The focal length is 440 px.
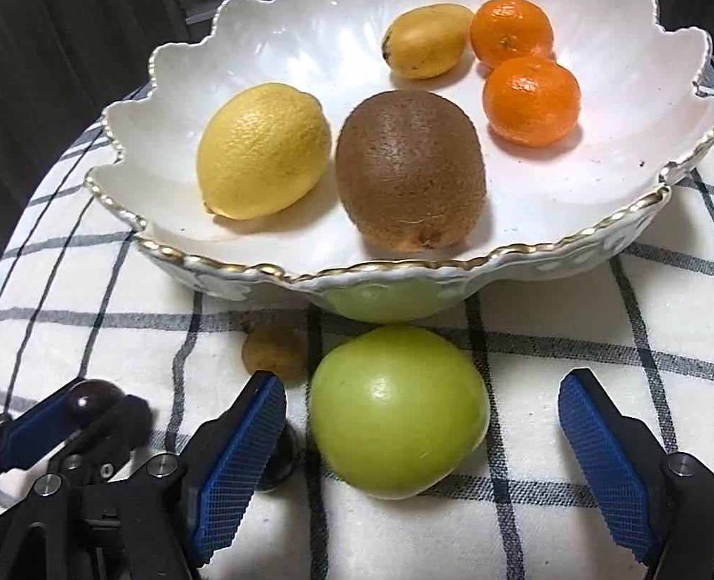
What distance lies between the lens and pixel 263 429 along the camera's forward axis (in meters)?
0.107

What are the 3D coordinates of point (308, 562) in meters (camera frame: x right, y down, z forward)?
(-0.018, 0.086, 0.120)

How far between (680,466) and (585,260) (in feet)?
0.191

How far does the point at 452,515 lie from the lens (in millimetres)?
120

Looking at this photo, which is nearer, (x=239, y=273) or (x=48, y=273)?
(x=239, y=273)

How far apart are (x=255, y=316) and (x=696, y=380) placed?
17.0 centimetres

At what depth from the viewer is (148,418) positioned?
158 millimetres

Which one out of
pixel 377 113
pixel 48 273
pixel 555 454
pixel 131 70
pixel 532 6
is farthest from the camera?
pixel 131 70

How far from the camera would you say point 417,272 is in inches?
3.63

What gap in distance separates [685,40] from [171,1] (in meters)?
0.870

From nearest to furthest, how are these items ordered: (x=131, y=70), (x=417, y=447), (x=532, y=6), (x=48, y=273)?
(x=417, y=447) → (x=532, y=6) → (x=48, y=273) → (x=131, y=70)

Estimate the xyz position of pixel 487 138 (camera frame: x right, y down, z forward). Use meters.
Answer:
(0.062, -0.074, 0.198)

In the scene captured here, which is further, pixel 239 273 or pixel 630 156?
pixel 630 156

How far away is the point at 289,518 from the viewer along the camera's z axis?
130 millimetres

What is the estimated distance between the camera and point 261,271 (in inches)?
4.30

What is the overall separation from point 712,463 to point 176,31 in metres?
0.980

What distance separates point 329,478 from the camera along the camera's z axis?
13.5cm

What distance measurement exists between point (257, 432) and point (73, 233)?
0.226m

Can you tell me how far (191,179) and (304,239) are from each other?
0.070 m

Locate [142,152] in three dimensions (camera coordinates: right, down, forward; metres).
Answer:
(-0.104, -0.062, 0.186)

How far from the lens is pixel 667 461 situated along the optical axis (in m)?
0.067

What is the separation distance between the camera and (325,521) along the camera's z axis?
12.7cm

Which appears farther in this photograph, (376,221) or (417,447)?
(376,221)
